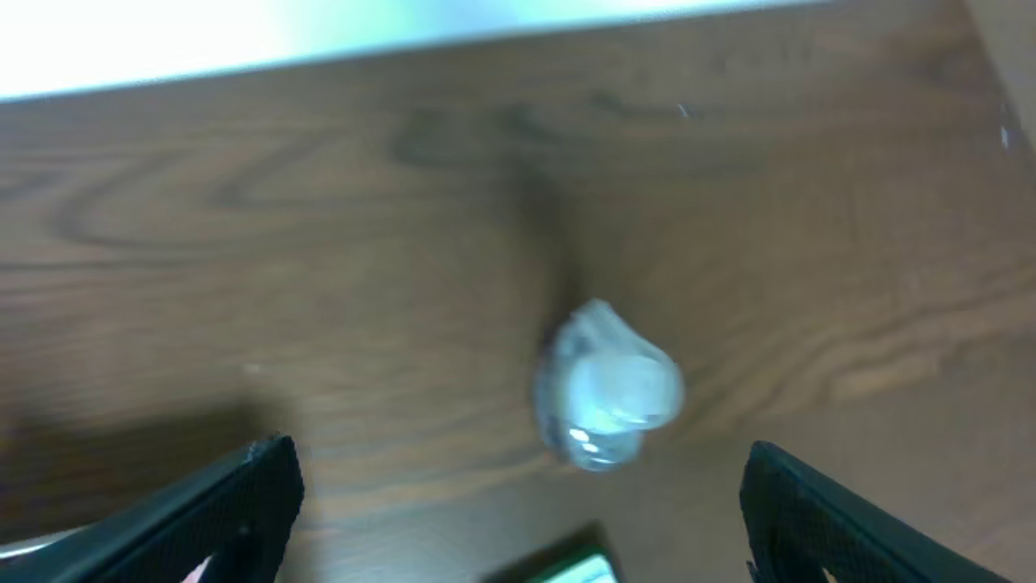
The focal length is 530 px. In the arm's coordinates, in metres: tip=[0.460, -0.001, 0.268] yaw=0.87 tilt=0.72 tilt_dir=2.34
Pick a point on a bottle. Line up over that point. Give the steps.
Bottle: at (609, 382)
Where the gripper would land: (477, 452)
Error right in the picture: about 0.053 m
Error up in the picture: about 0.032 m
Picture right, in the arm's axes = (cos(yaw), sin(yaw)) = (cos(0.87), sin(0.87)) = (0.645, 0.764)
Picture up, in the arm's axes = (-sin(yaw), cos(yaw)) = (-0.764, 0.645)
Move = error right * picture right + error up * picture up = 0.053 * (0.645, 0.764) + 0.032 * (-0.764, 0.645) = (0.010, 0.061) m
Target = tip + move = (0.460, -0.001) + (0.010, 0.061) = (0.470, 0.060) m
Distance to move = sqrt(0.010^2 + 0.061^2) = 0.062 m
Lined up to begin with (within 0.02 m)? 0.062 >= 0.02, so no
